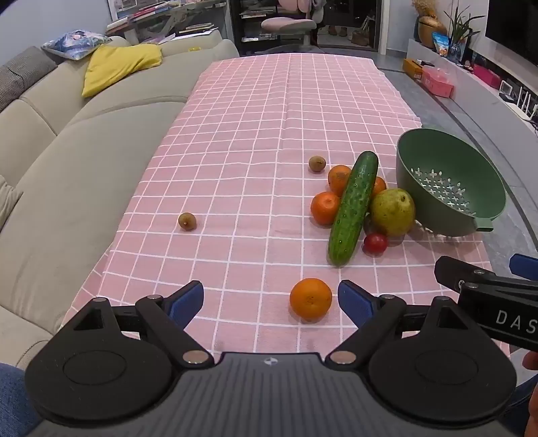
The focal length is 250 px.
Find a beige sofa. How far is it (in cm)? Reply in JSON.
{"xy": [67, 161], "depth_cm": 57.3}
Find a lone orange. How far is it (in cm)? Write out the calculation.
Position in the image: (310, 298)
Edge pixels: (295, 314), (326, 283)
Size in pixels = √((326 − 295)² + (314 − 283)²) = 44 px
Actual size ≈ 5.0 cm
Distance from the camera = focal length × actual size / size in pixels = 250 × 5.0 / 44 = 28.4 cm
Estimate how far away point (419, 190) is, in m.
0.293
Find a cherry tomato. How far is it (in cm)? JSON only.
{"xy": [375, 243], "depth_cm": 31.9}
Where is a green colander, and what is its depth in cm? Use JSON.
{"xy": [451, 183], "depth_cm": 39.7}
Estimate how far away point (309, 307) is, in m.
0.265
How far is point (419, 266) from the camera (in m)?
0.313
